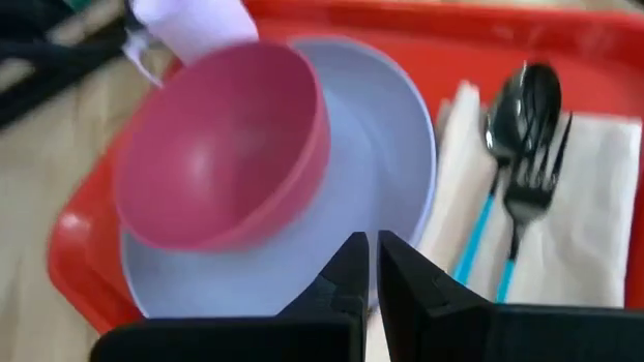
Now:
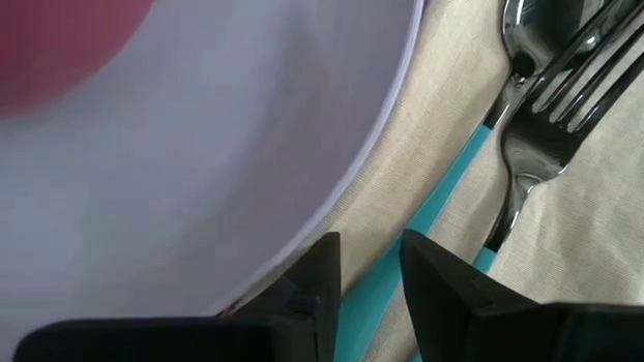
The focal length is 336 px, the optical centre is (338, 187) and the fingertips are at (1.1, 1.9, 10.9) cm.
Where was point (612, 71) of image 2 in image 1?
[550, 156]
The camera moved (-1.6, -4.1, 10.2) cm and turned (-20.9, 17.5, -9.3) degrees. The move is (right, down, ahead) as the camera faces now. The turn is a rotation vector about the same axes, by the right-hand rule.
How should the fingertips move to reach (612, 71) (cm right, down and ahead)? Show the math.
Same point in image 1: (550, 156)
Lens distortion: small
Corrected for the turn = (550, 156) rotated by (20.9, -17.5, 9.3) degrees = (449, 62)
Disparity in x = 449 - 612 = -163 px
Pixels from centre = 449 - 338 = 111 px
Depth = (focal length · move right - pixels from centre · move ahead) / disparity = (336 · (-1.6) - 111 · 10.2) / (-163) = (-537.6 - 1132.2) / (-163) = -1669.8 / (-163) = 10.2 cm
Right of the camera = (x - centre x) · depth / focal length = (612 - 338) · 10.2 / 336 = 8.3 cm
Down from the camera = (y - centre y) · depth / focal length = (71 - 187) · 10.2 / 336 = -3.5 cm
Offset = (right, down, depth) - fingertips = (8.3, -3.5, 10.2) - (1.1, 1.9, 10.9) = (7.2, -5.4, -0.7) cm
Between the fingers? no
